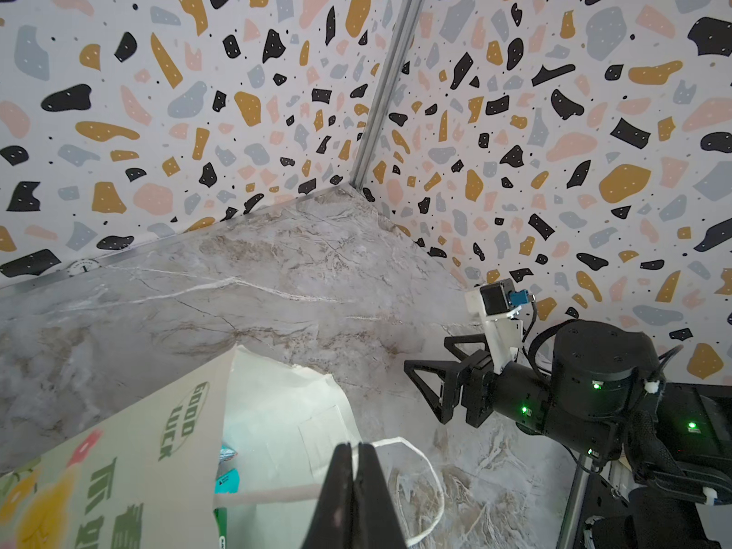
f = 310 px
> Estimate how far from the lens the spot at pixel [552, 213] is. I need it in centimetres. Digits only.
61.8
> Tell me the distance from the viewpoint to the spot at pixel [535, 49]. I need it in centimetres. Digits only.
55.6
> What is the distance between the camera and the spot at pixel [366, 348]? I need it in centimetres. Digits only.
50.8
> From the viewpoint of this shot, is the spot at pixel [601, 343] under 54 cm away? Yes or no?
Yes.
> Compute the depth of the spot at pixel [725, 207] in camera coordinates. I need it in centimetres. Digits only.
48.1
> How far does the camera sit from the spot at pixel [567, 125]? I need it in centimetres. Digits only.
56.2
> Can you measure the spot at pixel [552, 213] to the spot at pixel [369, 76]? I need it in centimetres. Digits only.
46.4
